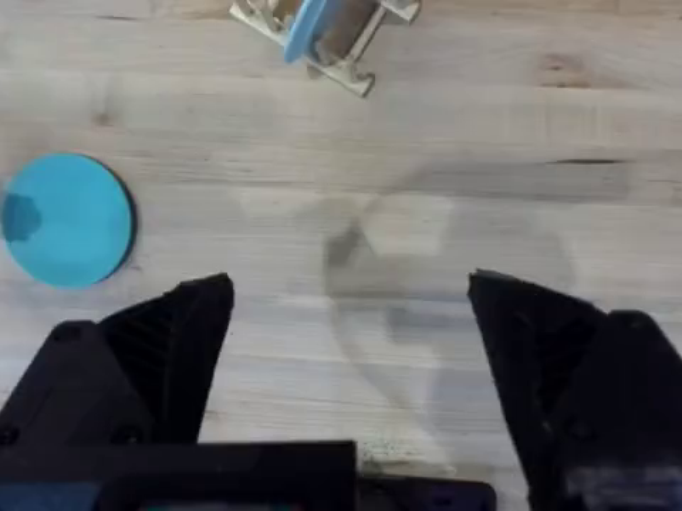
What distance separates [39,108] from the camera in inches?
17.60

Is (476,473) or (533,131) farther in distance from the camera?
(476,473)

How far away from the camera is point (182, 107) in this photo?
437 millimetres

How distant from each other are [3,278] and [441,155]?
397 millimetres

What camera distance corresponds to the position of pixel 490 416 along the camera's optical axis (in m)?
0.441

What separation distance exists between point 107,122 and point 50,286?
0.153 m

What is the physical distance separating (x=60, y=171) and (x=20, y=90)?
0.258 feet

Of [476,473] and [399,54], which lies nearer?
[399,54]

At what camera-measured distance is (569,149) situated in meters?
0.416

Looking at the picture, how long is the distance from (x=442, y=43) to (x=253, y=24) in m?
0.152

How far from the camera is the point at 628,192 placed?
1.362 ft

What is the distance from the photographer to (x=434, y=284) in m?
0.435

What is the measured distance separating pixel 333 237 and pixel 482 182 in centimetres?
13.1

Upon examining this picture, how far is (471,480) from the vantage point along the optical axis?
0.448 m

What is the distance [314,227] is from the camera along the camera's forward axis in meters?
0.438

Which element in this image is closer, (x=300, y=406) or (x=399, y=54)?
(x=399, y=54)

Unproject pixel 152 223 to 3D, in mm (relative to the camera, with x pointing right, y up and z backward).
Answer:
(-162, 28, -449)

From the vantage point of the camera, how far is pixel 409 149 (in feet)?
1.397

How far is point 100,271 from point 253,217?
5.53 inches

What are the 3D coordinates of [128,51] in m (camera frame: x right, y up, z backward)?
(-0.178, 0.172, -0.436)

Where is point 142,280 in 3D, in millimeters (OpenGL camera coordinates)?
(-172, -22, -454)
